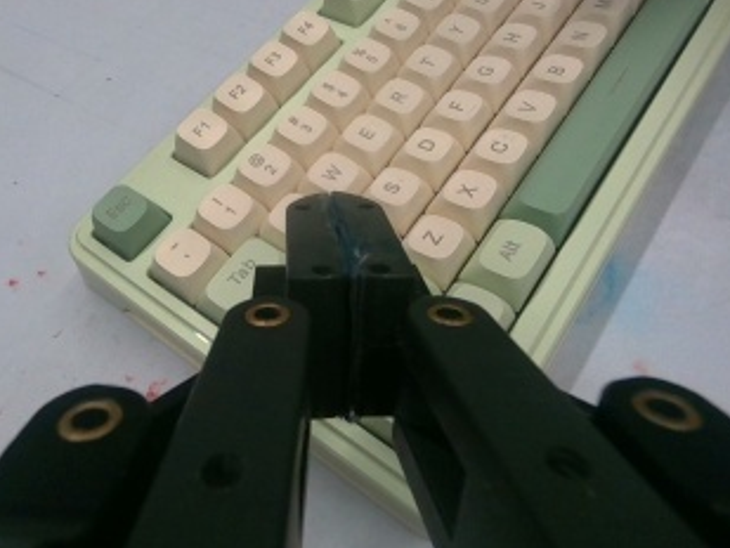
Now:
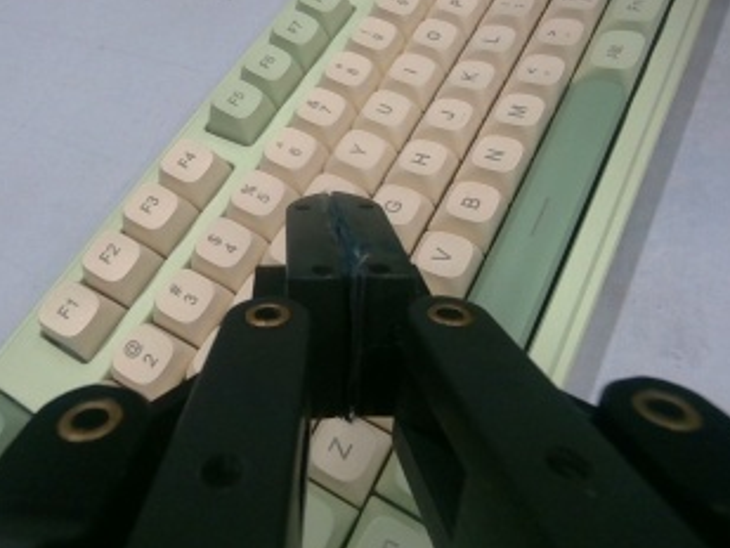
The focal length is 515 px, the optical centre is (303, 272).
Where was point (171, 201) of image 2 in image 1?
[291, 58]
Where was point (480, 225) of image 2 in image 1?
[563, 86]
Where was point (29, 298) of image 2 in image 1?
[144, 157]
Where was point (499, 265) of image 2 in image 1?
[578, 117]
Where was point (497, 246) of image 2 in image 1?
[576, 106]
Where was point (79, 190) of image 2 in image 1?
[189, 77]
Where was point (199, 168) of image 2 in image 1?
[316, 35]
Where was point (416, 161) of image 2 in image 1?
[508, 39]
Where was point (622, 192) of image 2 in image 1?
[694, 74]
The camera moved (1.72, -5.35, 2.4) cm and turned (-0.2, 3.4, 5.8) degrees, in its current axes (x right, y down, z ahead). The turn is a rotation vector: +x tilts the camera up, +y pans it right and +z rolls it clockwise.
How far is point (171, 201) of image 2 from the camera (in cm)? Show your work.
In image 1: (291, 58)
Lens distortion: small
With the camera's turn undone = (291, 58) rotated by (0.2, -3.4, -5.8) degrees = (239, 59)
Parallax in y = 59 − 201 = -142 px
Pixels from centre = 59 − 272 = -213 px
Depth = (focal length × move down − pixels from centre × move ahead) / parallax = (515 × (-5.35) − (-213) × 2.4) / (-142) = (-2755.25 − (-511.2)) / (-142) = -2244.05 / (-142) = 15.8 cm
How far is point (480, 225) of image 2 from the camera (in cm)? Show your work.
In image 1: (563, 86)
Lens distortion: small
With the camera's turn undone = (563, 86) rotated by (0.2, -3.4, -5.8) degrees = (507, 66)
Parallax in y = 66 − 225 = -159 px
Pixels from centre = 66 − 272 = -206 px
Depth = (focal length × move down − pixels from centre × move ahead) / parallax = (515 × (-5.35) − (-206) × 2.4) / (-159) = (-2755.25 − (-494.4)) / (-159) = -2260.85 / (-159) = 14.2 cm
